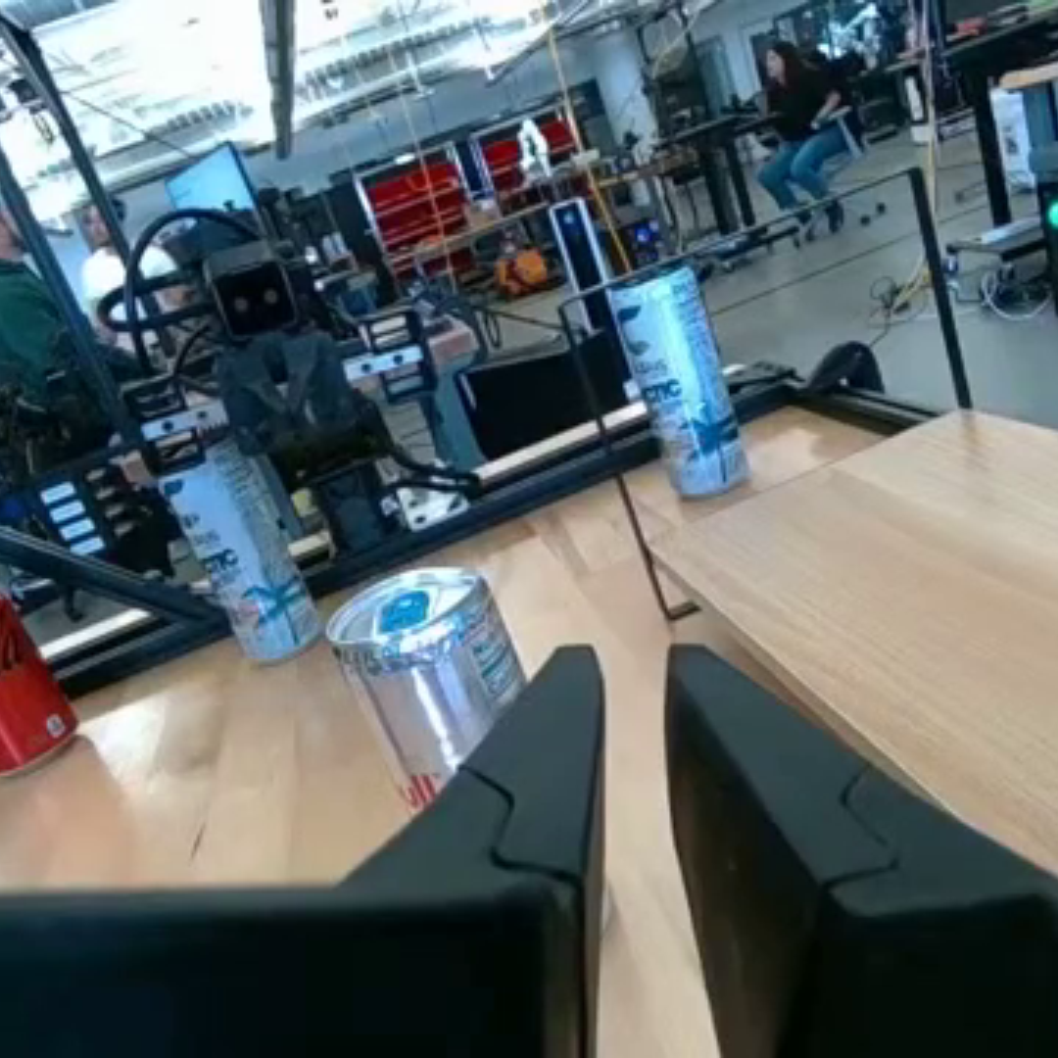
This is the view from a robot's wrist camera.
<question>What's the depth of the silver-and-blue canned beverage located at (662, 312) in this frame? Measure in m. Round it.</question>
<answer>0.62 metres.</answer>
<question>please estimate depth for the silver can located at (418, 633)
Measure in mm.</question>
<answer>279 millimetres.</answer>
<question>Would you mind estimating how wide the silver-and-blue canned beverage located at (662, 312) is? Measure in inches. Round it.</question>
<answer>2 inches.</answer>
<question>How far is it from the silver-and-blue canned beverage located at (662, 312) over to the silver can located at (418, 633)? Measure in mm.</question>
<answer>397 millimetres.</answer>
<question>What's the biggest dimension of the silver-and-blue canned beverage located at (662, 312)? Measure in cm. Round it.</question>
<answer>15 centimetres.</answer>
